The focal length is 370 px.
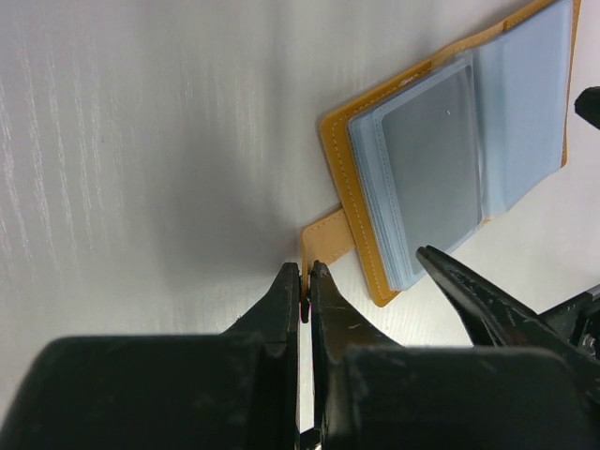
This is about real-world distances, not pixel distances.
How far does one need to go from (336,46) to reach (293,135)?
0.113ft

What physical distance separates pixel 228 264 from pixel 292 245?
0.028m

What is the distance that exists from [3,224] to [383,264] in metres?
0.144

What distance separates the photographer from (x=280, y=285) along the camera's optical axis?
0.380 ft

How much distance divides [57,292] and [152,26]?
0.081 metres

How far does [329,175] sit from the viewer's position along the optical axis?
0.481 ft

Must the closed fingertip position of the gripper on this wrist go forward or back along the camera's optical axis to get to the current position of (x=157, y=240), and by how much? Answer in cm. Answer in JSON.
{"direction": "back", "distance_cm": 3.0}

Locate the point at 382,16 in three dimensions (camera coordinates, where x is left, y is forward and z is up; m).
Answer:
(-0.029, 0.134, 0.077)

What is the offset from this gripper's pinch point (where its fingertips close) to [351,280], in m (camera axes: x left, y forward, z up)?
(-0.021, 0.024, -0.007)

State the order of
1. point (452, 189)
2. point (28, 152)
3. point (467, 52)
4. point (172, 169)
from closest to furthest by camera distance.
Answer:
point (28, 152) → point (172, 169) → point (467, 52) → point (452, 189)

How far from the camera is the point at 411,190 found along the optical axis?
0.162 meters

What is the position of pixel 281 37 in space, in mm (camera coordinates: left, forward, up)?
(7, 117, 61)

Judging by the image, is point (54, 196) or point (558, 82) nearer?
point (54, 196)

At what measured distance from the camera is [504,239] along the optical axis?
9.45 inches

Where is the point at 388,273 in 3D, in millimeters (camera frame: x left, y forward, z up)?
(-41, 180, -23)

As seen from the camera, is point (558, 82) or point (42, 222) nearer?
point (42, 222)

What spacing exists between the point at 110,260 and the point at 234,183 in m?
0.046

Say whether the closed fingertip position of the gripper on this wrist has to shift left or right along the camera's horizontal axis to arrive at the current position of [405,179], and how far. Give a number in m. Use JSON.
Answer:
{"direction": "right", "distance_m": 0.043}

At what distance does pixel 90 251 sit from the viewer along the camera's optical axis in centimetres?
10.9

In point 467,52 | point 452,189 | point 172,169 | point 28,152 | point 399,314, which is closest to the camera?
point 28,152

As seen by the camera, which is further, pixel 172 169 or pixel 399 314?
pixel 399 314

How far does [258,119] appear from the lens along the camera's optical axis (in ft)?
0.403

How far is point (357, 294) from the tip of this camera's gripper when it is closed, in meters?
0.042

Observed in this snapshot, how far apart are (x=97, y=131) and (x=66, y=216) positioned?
2.6 centimetres

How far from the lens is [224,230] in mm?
130

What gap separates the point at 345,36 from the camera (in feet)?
0.424

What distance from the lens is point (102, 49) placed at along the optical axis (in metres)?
0.094
